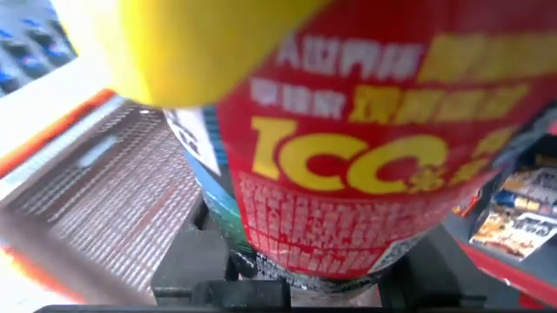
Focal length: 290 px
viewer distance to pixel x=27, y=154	0.448 m
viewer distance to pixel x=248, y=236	0.061 m
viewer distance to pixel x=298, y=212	0.050 m
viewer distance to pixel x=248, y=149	0.043 m
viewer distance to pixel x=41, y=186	0.451 m
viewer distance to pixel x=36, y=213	0.439 m
